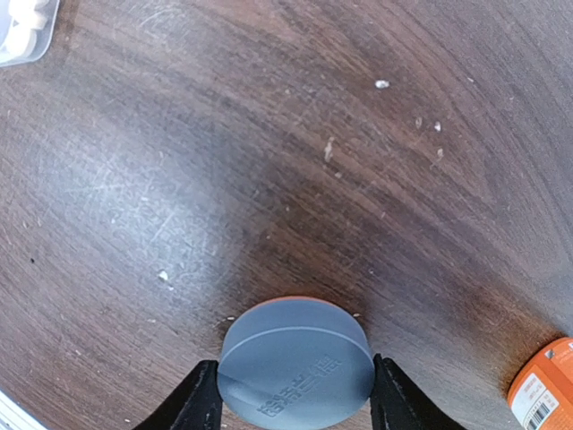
Need the farther of the spot at (151, 50) and the spot at (200, 338) from the camera.
Answer: the spot at (200, 338)
How far back from the lens is the grey cap at (295, 358) in m?
Answer: approx. 0.082 metres
Range to the spot at (201, 295) in m?
Answer: approx. 0.096 metres
Estimate how far the spot at (186, 110) lies from the grey cap at (295, 358) in the physical scene. I need it in m.
Answer: approx. 0.079 metres
Report the depth value at the spot at (379, 231). I need it in m.
Answer: approx. 0.091 metres
Distance, the spot at (478, 39) to the spot at (201, 295) in m?
Answer: approx. 0.125 metres
